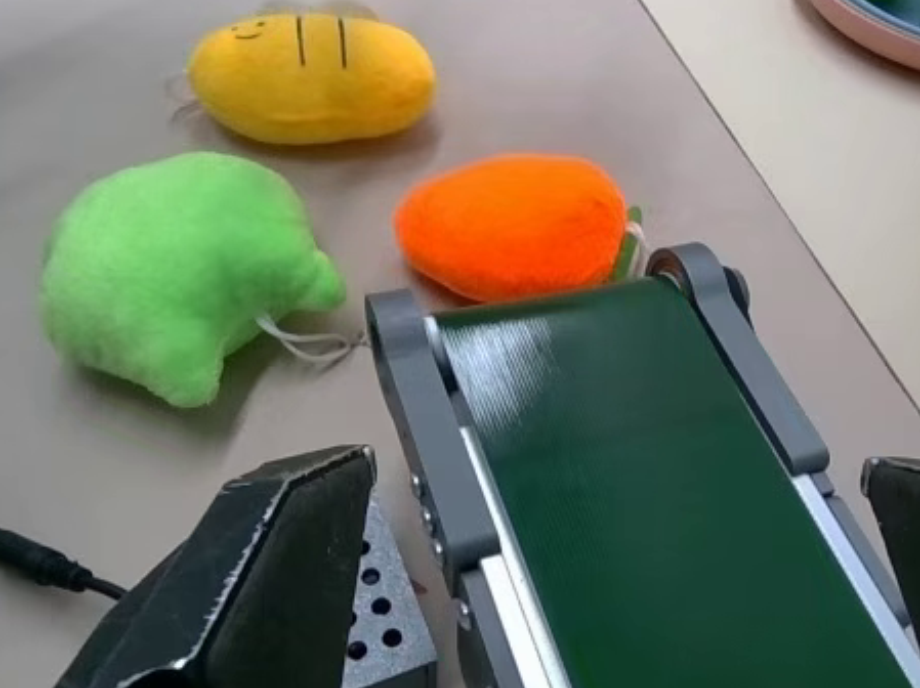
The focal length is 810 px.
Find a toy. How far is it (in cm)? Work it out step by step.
Position in the image: (181, 256)
Endpoints: (46, 328), (311, 234)
Size in pixels = √((311 − 46)² + (328 − 234)²) = 281 px
Real size ≈ 9.0 cm
Depth = focal length × real size ÷ size in pixels = 810 × 9.0 ÷ 281 = 25.9 cm
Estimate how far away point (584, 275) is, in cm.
30.6
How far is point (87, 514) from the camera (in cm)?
25.2
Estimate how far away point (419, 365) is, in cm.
22.3
